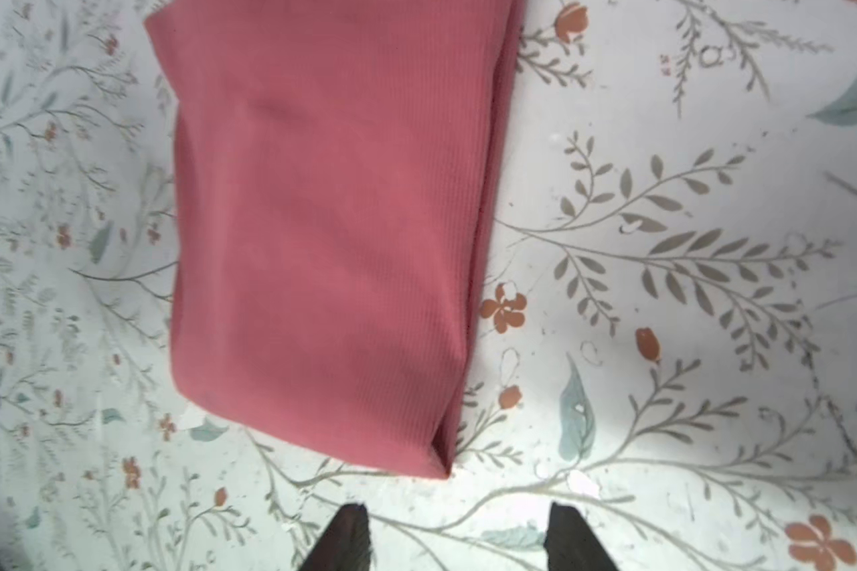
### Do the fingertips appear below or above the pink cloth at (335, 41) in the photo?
below

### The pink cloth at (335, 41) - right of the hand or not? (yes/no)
no

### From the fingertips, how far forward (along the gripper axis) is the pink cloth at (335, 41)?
about 11.8cm

